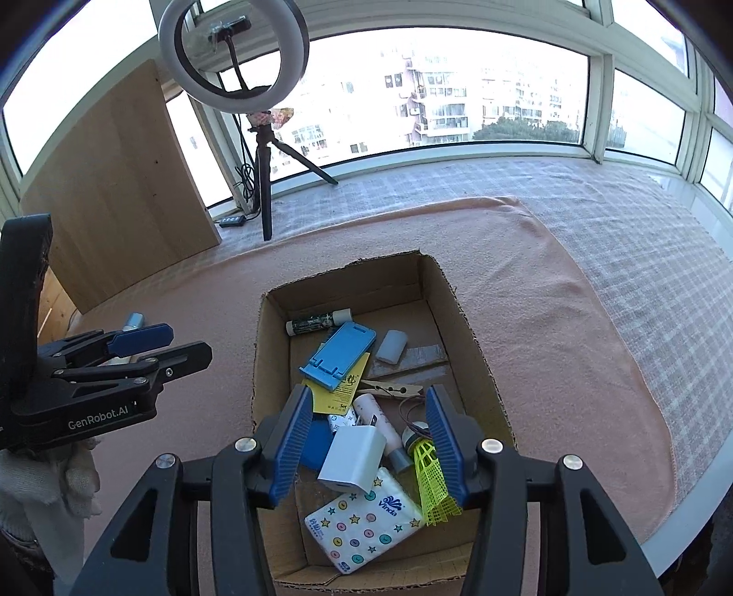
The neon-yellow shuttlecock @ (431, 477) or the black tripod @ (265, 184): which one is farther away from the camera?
The black tripod.
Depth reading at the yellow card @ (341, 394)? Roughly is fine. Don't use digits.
Twenty-three centimetres.
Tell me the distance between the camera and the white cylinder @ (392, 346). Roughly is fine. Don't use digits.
Twenty-six centimetres.
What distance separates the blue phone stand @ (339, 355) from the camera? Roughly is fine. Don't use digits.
Twenty-five centimetres.
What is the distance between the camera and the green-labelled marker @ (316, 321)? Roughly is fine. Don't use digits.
Twenty-nine centimetres.
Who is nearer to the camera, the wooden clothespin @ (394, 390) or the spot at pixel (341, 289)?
The wooden clothespin @ (394, 390).
